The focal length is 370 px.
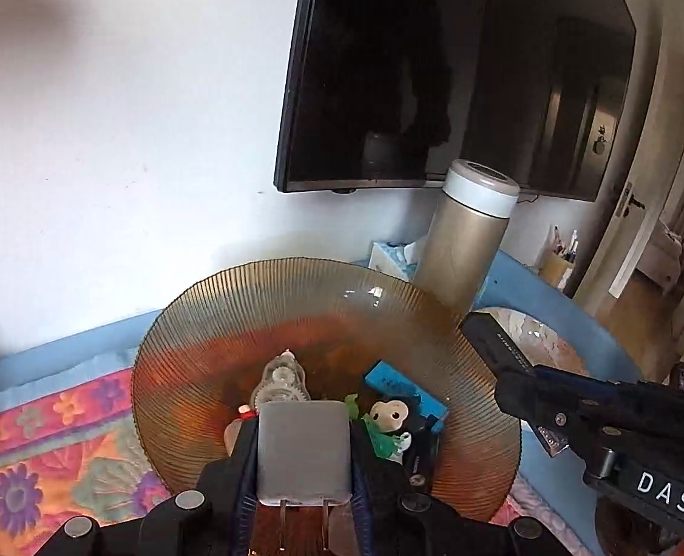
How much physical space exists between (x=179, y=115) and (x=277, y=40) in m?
0.11

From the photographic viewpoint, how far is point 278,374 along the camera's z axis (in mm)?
289

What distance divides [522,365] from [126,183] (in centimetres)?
31.7

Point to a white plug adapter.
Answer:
[304,451]

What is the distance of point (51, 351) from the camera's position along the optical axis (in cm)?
27.2

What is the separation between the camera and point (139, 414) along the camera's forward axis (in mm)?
176

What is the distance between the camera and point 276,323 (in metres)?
0.33

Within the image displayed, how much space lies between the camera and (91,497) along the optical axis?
174 millimetres

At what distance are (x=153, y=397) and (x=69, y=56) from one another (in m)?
0.26

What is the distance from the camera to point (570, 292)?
1.59 meters

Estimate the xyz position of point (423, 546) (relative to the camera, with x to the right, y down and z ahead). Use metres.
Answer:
(0.019, 0.054, 0.061)

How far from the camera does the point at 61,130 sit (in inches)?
8.46

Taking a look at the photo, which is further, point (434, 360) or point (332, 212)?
point (332, 212)

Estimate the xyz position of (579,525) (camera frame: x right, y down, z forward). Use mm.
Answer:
(224, 206, 229)

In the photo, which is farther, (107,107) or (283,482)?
(107,107)

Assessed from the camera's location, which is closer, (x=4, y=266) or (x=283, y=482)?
(x=283, y=482)

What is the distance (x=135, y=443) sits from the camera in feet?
0.72

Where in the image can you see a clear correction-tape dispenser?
[283,382]

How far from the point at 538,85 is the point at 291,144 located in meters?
0.37
